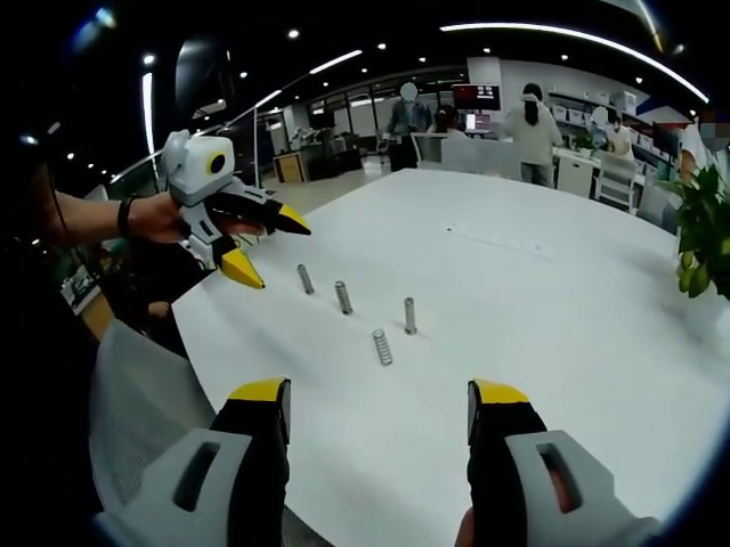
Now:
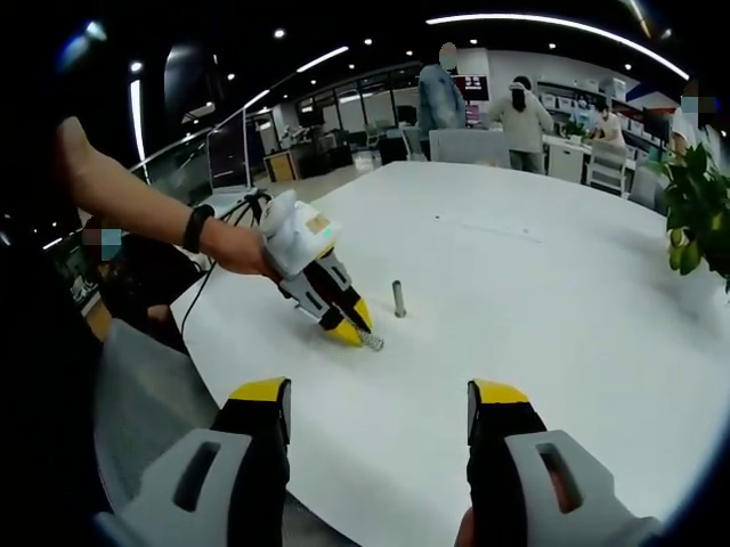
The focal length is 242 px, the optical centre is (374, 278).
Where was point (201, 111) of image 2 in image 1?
[212, 107]
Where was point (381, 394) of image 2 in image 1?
[385, 409]
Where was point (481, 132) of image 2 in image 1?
[492, 143]
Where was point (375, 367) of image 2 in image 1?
[380, 380]
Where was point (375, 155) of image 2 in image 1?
[385, 160]
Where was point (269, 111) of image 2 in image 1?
[280, 111]
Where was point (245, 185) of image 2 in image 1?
[254, 185]
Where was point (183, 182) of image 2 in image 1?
hidden
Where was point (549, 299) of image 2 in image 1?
[556, 317]
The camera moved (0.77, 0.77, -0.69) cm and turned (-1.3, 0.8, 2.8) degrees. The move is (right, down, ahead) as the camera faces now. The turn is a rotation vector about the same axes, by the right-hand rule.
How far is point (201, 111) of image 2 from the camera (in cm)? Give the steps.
Same point in image 1: (212, 107)
Lens distortion: too large to triangulate
Depth ≈ 338.4 cm
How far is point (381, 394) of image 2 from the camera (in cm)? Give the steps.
Same point in image 1: (385, 409)
Lens distortion: too large to triangulate
Depth ≈ 25.1 cm
